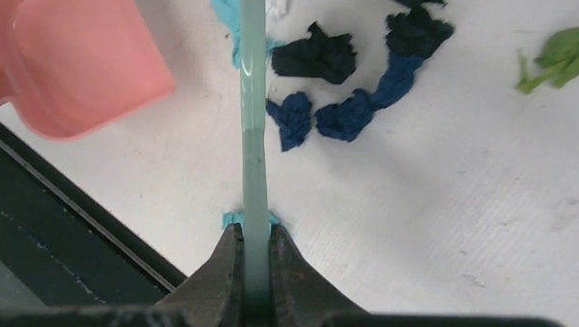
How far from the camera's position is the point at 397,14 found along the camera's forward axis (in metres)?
0.343

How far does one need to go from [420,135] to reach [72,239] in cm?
40.7

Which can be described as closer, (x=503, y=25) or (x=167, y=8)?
(x=503, y=25)

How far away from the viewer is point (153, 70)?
1.129 feet

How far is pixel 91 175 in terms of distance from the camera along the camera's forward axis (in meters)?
0.465

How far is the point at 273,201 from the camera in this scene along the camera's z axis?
1.304 ft

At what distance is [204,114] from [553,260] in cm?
32.4

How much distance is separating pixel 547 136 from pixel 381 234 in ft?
0.479

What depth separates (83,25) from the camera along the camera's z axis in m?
0.348

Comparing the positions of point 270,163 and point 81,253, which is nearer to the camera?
point 270,163

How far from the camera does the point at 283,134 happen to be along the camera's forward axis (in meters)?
0.377

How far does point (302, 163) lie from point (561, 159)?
0.659 ft

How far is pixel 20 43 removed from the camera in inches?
14.12

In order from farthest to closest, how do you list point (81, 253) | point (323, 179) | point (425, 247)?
point (81, 253), point (323, 179), point (425, 247)

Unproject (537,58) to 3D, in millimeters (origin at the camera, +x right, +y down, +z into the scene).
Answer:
(183, -77, 324)

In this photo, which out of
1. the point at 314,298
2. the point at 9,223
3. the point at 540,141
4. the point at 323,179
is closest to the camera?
the point at 314,298

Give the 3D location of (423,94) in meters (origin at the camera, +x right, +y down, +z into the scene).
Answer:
(0.108, -0.056, 0.351)

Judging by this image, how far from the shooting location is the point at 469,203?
0.345 meters

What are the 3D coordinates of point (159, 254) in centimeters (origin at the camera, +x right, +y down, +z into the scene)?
(-14.3, 10.0, 44.9)

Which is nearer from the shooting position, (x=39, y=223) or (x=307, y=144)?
(x=307, y=144)

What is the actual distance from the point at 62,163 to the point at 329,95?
0.326 metres

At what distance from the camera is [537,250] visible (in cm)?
33.1

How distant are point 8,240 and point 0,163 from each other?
0.328ft
